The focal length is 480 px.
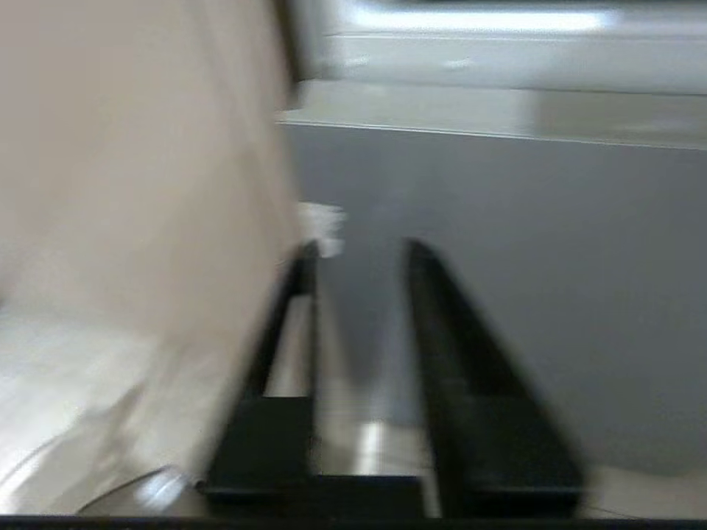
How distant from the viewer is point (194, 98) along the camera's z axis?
461 mm

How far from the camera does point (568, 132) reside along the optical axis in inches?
12.69

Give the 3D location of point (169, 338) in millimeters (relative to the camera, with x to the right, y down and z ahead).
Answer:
(-415, 165, 1063)

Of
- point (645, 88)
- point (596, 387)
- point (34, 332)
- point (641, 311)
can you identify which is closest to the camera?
point (645, 88)

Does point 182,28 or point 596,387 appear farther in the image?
point 596,387

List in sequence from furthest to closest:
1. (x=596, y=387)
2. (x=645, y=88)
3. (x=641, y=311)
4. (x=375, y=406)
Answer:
(x=375, y=406) > (x=596, y=387) > (x=641, y=311) > (x=645, y=88)

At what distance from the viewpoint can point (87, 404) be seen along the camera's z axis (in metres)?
1.02

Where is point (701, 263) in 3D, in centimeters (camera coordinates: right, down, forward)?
(27.0, -0.1, 38.6)

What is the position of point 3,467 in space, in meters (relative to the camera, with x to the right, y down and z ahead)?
(-0.746, 0.432, 0.972)

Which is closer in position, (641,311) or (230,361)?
(641,311)

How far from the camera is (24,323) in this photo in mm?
1146

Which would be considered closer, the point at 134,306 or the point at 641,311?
the point at 641,311

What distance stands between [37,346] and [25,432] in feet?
0.68

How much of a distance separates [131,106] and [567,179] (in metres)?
0.42

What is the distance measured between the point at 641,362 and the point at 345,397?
57.9 cm

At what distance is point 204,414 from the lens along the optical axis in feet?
3.19

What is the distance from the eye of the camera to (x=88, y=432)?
0.98 meters

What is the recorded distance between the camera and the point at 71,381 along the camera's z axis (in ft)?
3.44

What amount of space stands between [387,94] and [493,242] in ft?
0.51

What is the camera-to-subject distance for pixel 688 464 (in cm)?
76.7

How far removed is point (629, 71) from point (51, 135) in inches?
23.40

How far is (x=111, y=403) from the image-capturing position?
101.1cm

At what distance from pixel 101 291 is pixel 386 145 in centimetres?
80.7
